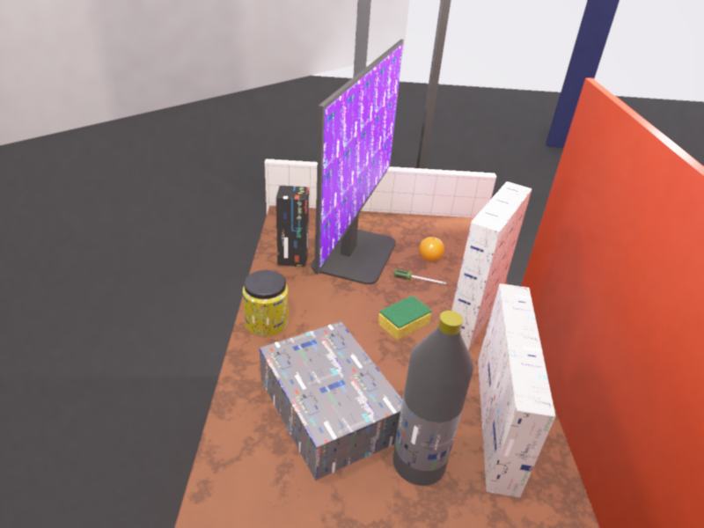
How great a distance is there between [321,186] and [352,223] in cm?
28.9

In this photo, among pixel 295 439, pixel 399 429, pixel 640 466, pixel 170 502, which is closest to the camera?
pixel 399 429

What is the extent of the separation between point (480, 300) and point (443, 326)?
35.3cm

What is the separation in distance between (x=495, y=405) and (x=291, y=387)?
1.087 ft

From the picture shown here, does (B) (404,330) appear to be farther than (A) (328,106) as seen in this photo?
Yes

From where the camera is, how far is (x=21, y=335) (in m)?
2.076

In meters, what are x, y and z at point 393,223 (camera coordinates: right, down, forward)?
(0.118, -0.116, 1.487)

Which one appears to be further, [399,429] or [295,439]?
[295,439]

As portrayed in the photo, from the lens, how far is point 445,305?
1.199 meters

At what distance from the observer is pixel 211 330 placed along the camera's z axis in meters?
2.166

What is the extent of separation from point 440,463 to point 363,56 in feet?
5.959

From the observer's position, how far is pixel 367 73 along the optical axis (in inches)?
41.61

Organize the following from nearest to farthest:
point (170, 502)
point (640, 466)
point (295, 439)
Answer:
1. point (295, 439)
2. point (640, 466)
3. point (170, 502)

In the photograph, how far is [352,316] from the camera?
45.25 inches

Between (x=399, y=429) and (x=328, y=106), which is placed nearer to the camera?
(x=399, y=429)

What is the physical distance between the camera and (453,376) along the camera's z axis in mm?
694

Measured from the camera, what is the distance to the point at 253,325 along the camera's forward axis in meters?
1.063

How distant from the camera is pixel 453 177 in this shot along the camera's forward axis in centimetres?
148.0

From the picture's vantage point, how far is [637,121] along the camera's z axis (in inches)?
42.16

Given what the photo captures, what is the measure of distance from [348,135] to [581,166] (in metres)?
0.644

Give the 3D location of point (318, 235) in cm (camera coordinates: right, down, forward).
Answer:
(-6.4, -5.4, 100.0)

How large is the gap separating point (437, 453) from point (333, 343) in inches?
10.72

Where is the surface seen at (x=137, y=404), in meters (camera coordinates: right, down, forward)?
(-0.749, 0.491, 1.840)
